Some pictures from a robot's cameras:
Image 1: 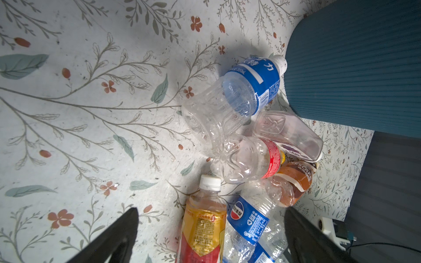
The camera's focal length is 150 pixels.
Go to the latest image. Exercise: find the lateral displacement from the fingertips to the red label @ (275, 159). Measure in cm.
9.7 right
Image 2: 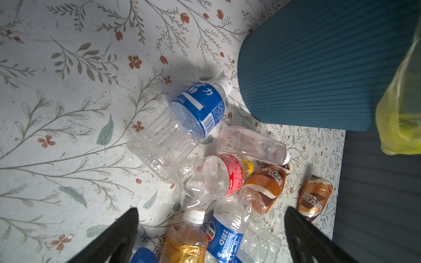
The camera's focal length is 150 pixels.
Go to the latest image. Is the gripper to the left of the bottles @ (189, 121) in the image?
No.
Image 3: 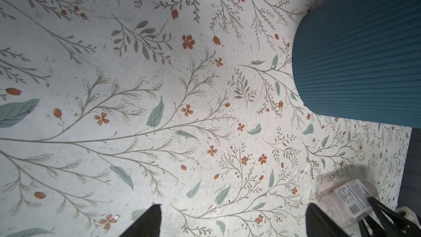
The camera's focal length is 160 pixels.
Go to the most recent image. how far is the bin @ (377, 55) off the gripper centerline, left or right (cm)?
16.5 right
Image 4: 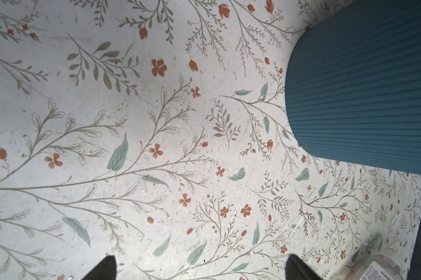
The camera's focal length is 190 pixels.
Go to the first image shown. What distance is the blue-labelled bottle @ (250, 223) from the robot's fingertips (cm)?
16.0
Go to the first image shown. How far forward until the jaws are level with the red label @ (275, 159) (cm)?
11.5
